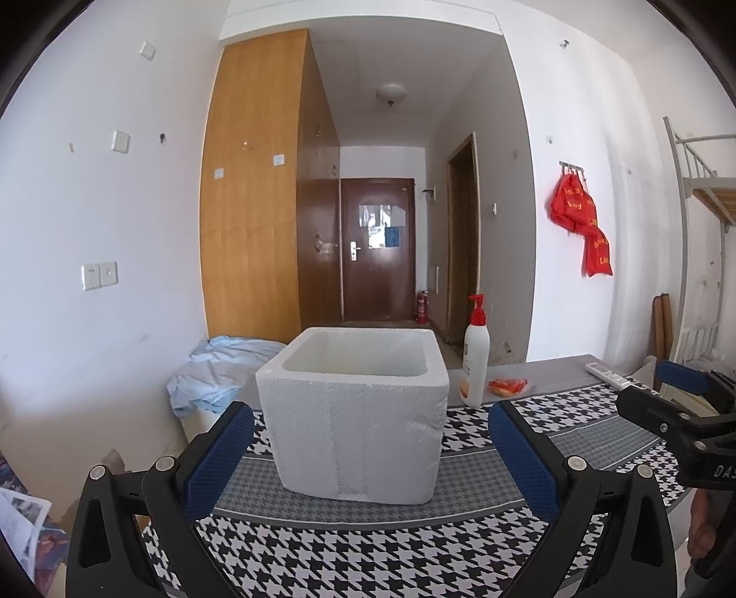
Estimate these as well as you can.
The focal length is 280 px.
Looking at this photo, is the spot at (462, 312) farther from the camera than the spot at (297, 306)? Yes.
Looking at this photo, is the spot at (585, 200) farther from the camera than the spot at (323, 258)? No.
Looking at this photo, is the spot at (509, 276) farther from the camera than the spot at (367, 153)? No.
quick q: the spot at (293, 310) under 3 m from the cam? Yes.
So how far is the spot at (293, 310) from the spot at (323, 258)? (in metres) 0.98
